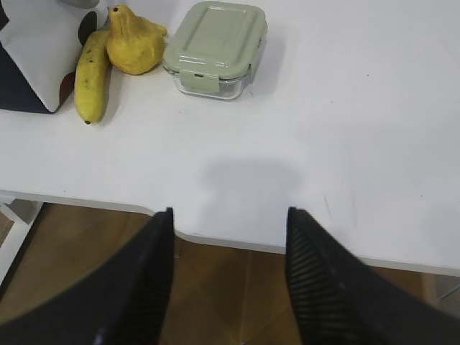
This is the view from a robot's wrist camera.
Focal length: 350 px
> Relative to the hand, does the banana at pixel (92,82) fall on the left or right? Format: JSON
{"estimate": "left"}
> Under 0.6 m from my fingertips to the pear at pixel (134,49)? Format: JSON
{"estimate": true}
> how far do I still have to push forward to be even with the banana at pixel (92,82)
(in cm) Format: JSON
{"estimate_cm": 32.5}
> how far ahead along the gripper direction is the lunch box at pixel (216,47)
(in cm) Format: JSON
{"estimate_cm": 32.7}
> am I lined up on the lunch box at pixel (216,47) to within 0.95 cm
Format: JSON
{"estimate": false}
